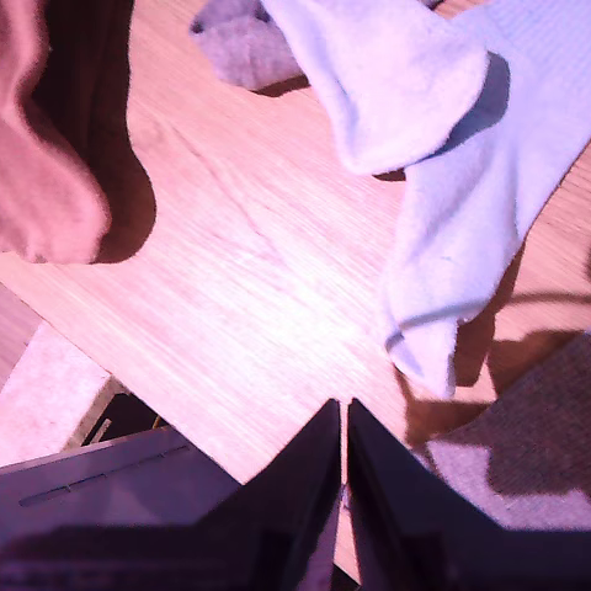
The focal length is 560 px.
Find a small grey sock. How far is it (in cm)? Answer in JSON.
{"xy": [245, 48], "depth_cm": 24.6}
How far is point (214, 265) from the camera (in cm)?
26.7
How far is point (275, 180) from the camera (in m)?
0.260
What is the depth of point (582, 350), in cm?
22.5
